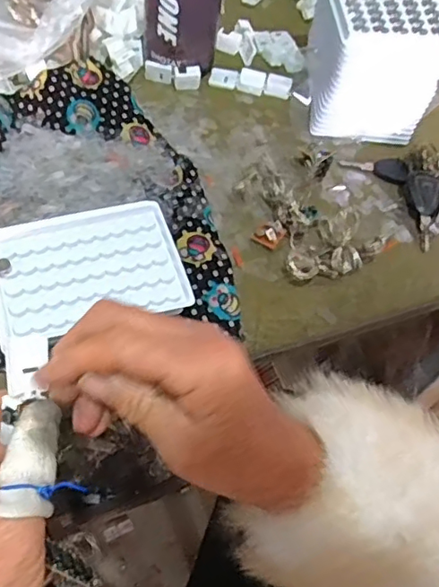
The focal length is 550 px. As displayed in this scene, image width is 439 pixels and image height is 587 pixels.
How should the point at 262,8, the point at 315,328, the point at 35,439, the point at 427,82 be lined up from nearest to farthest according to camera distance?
the point at 35,439 → the point at 315,328 → the point at 427,82 → the point at 262,8

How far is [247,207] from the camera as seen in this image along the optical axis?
19.19 inches

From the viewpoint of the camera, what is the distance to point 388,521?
0.826 feet

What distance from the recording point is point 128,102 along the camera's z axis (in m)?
0.514

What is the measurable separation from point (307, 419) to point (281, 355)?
124 mm

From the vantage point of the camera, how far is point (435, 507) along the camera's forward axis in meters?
0.254

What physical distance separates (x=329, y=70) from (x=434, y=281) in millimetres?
206

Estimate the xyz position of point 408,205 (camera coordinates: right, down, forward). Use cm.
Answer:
(16.2, -7.4, 50.6)

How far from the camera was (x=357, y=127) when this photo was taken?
1.734ft

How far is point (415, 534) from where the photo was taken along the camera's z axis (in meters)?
0.250

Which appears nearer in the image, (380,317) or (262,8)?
(380,317)

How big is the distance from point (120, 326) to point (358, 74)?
0.360 m

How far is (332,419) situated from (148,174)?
0.283 metres

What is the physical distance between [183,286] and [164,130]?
20.1 cm

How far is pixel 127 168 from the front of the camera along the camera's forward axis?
0.480 meters

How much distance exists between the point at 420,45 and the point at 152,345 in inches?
15.52

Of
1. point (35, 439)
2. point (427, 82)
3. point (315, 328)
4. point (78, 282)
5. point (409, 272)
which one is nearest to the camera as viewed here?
point (35, 439)

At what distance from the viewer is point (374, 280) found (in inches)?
17.98

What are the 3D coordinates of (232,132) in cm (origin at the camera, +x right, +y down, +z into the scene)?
(1.1, -14.9, 53.7)

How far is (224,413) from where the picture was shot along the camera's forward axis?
23.0cm

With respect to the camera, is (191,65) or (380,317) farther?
(191,65)

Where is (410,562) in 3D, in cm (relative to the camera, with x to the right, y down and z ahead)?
(8.8, 12.3, 25.1)

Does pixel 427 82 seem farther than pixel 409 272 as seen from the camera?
Yes
